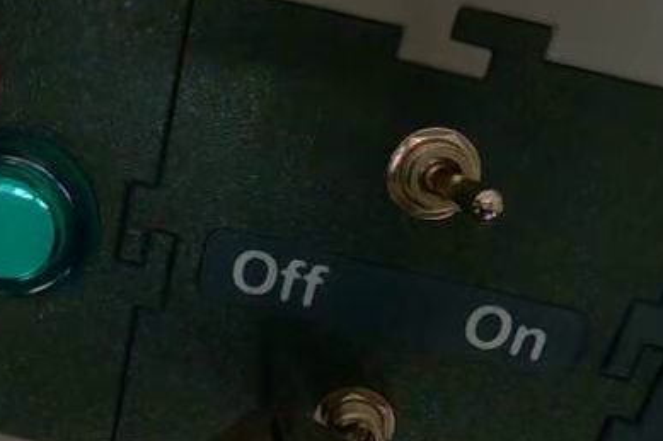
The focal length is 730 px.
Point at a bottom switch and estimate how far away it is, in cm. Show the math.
Location: (357, 412)
Edges: (327, 395), (394, 435)
Size in pixels = √((394 − 327)² + (435 − 395)²) = 78 px
Real size ≈ 1.6 cm
Distance = focal length × real size / size in pixels = 730 × 1.6 / 78 = 15.0 cm
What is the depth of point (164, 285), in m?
0.148
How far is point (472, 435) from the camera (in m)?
0.152
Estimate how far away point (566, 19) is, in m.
0.125
